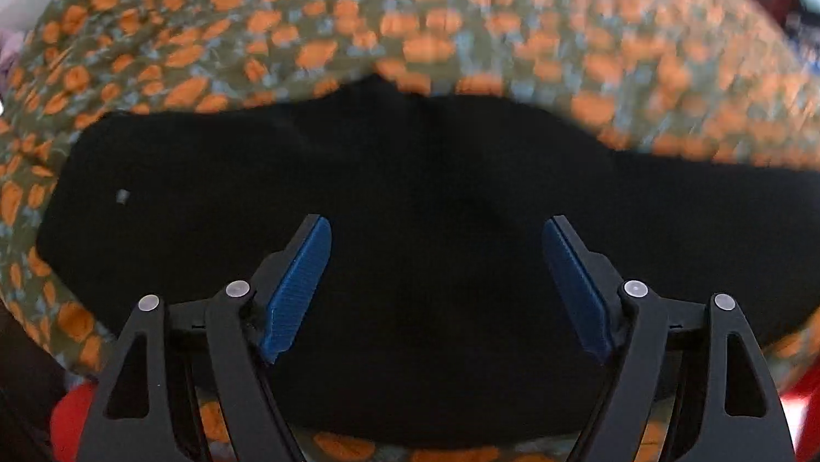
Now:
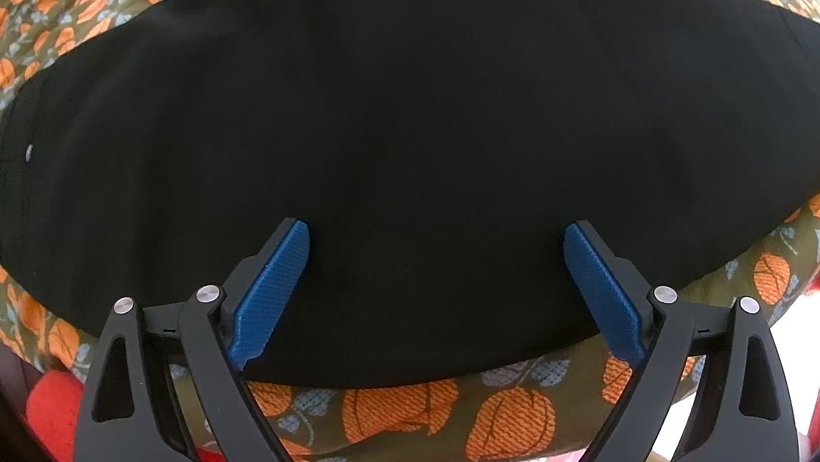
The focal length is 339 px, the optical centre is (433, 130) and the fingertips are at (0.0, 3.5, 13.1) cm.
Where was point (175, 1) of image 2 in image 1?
[295, 111]
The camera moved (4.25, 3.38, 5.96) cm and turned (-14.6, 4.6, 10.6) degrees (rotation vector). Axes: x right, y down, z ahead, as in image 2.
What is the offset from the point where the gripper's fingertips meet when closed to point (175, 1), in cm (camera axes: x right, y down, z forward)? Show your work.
Same point in image 1: (295, 111)
Lens distortion: too large to triangulate
Depth: about 17.2 cm
Right of the camera: about -17.9 cm
Down from the camera: about -8.9 cm
From the fingertips = (right, down, depth) - fingertips = (-17.9, -8.9, 17.2) - (0.0, 3.5, 13.1) = (-17.9, -12.4, 4.1) cm
Would the fingertips close on that exact spot? no
